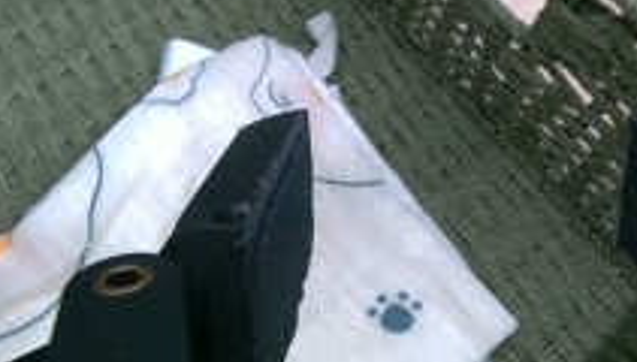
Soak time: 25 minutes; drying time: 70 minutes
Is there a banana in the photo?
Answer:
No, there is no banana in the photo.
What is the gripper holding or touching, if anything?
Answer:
The dark gripper is right over a pale printed cloth, but it isn't clear whether it is touching or holding it.
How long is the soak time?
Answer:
The soak time is 25 minutes.
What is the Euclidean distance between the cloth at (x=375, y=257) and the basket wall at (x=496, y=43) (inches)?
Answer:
Approx. 3.4 inches.
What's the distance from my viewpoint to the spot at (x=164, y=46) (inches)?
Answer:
Approx. 10.7 inches.
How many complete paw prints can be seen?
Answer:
One paw print.
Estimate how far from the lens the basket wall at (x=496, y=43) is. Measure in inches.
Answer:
Approx. 8.8 inches.
